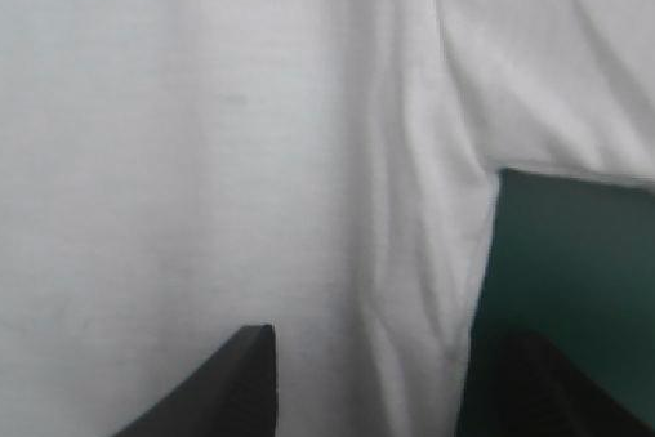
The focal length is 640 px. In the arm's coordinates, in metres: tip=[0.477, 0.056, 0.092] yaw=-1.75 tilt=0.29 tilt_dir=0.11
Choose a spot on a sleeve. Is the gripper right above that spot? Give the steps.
Sleeve: at (620, 56)
Going straight down, the gripper lands at: (392, 358)
Offset right in the picture ≈ 0.043 m
Offset up in the picture ≈ 0.062 m
Picture right, in the arm's axes = (cos(yaw), sin(yaw)) = (cos(-1.75), sin(-1.75)) = (-0.178, -0.984)
Picture up, in the arm's axes = (-sin(yaw), cos(yaw)) = (0.984, -0.178)
Move = offset right × picture right + offset up × picture up = 0.043 × (-0.178, -0.984) + 0.062 × (0.984, -0.178) = (0.053, -0.053) m
Target = tip + move = (0.477, 0.056) + (0.053, -0.053) = (0.530, 0.003) m
Length of the move = √(0.053² + (-0.053)²) = 0.075 m
Lined up (within 0.02 m)? 0.075 ≥ 0.02, so no
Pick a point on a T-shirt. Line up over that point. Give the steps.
T-shirt: at (239, 125)
Going straight down, the gripper lands at: (392, 358)
Offset right in the picture ≈ -0.032 m
Offset up in the picture ≈ 0.047 m
Picture right, in the arm's axes = (cos(yaw), sin(yaw)) = (cos(-1.75), sin(-1.75)) = (-0.178, -0.984)
Picture up, in the arm's axes = (-sin(yaw), cos(yaw)) = (0.984, -0.178)
Move = offset right × picture right + offset up × picture up = -0.032 × (-0.178, -0.984) + 0.047 × (0.984, -0.178) = (0.052, 0.023) m
Target = tip + move = (0.477, 0.056) + (0.052, 0.023) = (0.529, 0.079) m
Length of the move = √(0.052² + 0.023²) = 0.057 m
Lined up before the move (within 0.02 m)? 0.057 ≥ 0.02, so no
